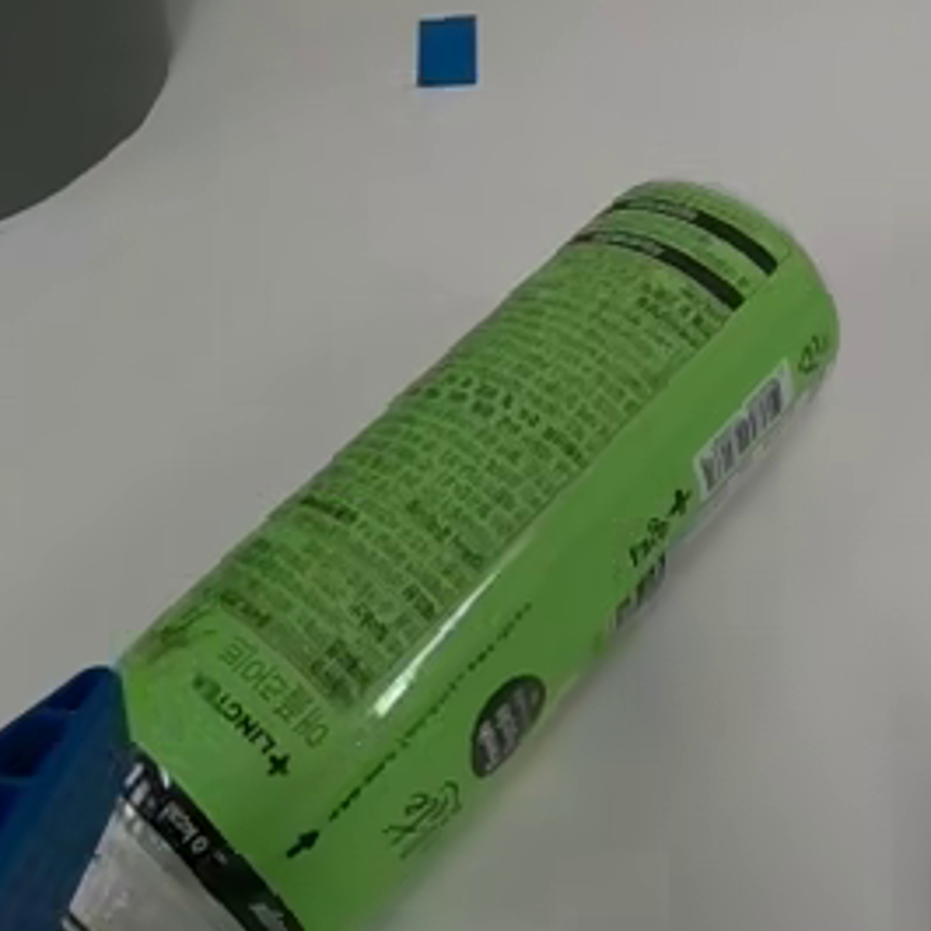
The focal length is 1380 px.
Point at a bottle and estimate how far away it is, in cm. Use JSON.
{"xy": [299, 733], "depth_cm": 21.5}
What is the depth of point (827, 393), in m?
0.336
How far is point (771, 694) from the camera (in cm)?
28.1
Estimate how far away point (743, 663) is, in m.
0.286
